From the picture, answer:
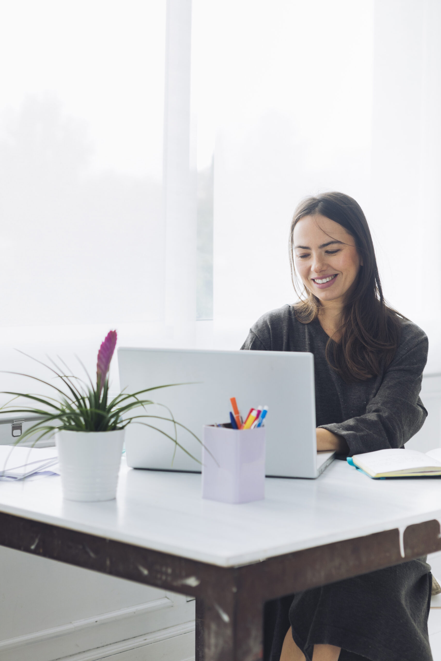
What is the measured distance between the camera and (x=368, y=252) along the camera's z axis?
5.38ft

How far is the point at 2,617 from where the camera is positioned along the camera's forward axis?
1507mm

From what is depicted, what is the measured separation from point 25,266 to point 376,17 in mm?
1837

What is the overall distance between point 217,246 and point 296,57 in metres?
0.80

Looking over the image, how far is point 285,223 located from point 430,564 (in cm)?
146

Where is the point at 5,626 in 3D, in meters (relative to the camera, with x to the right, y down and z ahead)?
(-0.52, 0.72, 1.51)

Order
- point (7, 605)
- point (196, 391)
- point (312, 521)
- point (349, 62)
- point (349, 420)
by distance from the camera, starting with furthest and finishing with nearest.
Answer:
point (349, 62), point (7, 605), point (349, 420), point (196, 391), point (312, 521)

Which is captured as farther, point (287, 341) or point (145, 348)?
point (287, 341)

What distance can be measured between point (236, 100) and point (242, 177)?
25cm

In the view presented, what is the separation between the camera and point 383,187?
2.55 meters

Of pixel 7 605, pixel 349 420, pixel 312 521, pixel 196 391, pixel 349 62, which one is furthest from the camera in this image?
pixel 349 62

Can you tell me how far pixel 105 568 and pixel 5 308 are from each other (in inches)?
38.2

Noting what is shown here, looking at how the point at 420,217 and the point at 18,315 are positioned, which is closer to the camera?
the point at 18,315

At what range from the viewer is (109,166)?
69.6 inches

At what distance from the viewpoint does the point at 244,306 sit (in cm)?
206

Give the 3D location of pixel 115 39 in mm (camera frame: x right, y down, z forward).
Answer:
(-304, -841, 1786)

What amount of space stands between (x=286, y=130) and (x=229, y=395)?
57.7 inches

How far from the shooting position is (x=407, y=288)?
266 centimetres

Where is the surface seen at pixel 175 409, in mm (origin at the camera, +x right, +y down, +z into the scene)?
(-74, 128, 1008)

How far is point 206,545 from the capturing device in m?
0.68

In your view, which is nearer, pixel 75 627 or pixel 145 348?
pixel 145 348

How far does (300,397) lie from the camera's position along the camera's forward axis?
974mm

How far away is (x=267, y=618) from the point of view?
4.27 ft
